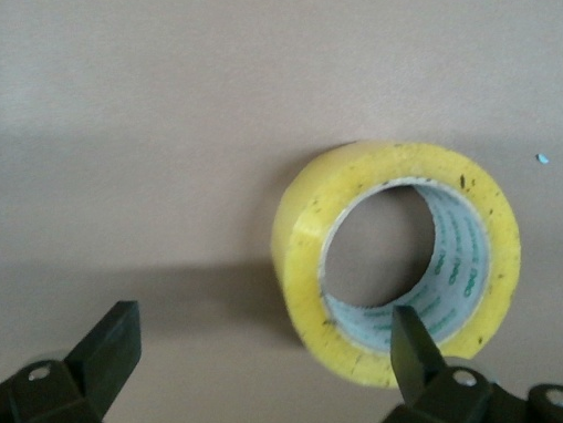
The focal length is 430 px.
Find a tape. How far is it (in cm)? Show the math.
Pixel: (460, 299)
Endpoints: (284, 297), (511, 212)
Size in pixels = √((511 − 284)² + (297 − 212)²) = 242 px
True size ≈ 10.6 cm
Depth = focal length × true size ÷ size in pixels = 430 × 10.6 ÷ 242 = 18.8 cm
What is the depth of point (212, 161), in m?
0.213
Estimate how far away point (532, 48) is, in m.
0.234
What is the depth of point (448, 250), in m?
0.222
